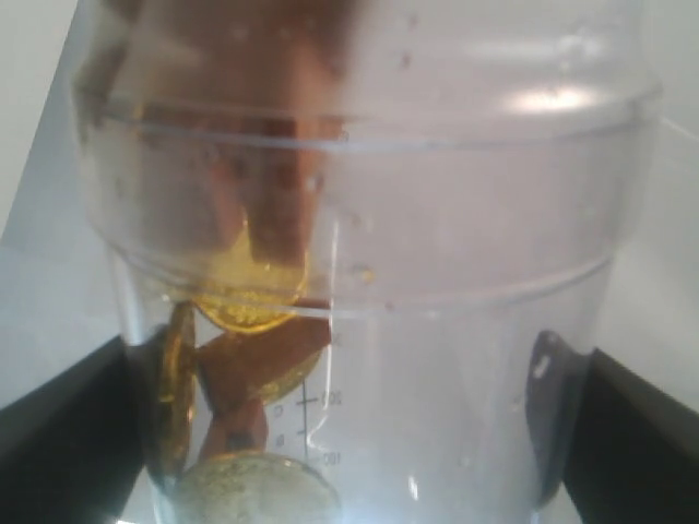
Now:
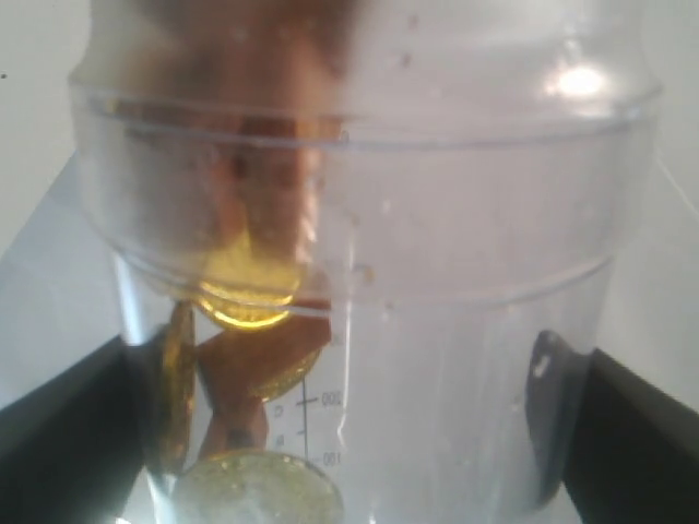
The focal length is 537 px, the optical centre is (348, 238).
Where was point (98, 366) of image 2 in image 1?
on the gripper
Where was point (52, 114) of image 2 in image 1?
out of view
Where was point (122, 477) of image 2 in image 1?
on the gripper
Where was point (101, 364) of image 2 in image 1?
on the gripper
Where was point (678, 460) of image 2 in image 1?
on the gripper
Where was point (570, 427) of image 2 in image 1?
on the gripper
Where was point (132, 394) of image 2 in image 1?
on the gripper
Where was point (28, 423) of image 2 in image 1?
on the gripper
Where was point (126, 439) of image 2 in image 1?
on the gripper
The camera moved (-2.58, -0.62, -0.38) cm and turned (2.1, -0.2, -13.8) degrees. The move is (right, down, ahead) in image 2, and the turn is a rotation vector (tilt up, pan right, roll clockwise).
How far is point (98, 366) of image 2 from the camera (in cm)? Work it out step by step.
Same point in image 1: it moves with the camera, so can't triangulate
Depth ≈ 9.6 cm
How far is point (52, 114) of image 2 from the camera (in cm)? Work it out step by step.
Same point in image 1: out of view, so can't triangulate
Depth ≈ 33.5 cm
